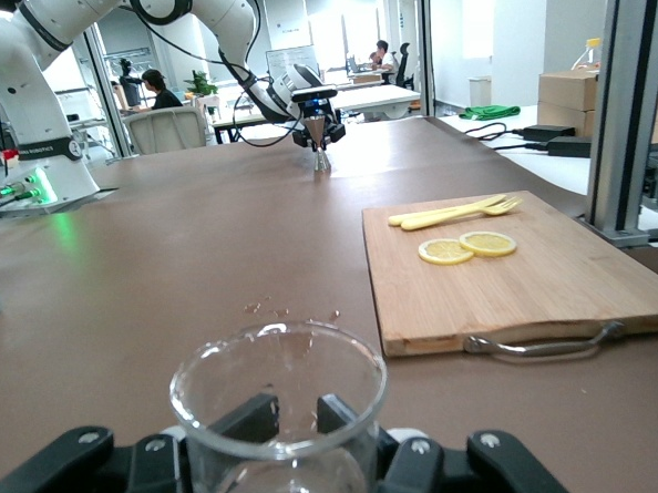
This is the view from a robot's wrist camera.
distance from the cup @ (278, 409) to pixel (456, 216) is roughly 43.6cm
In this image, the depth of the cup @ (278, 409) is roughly 14.1cm.
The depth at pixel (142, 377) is 35.1cm.
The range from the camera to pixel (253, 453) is 9.7cm.
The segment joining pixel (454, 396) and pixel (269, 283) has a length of 25.5cm.
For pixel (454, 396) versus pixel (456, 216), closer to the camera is pixel (454, 396).
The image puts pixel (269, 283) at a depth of 48.3cm.
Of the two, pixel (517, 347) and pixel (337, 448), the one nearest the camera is pixel (337, 448).
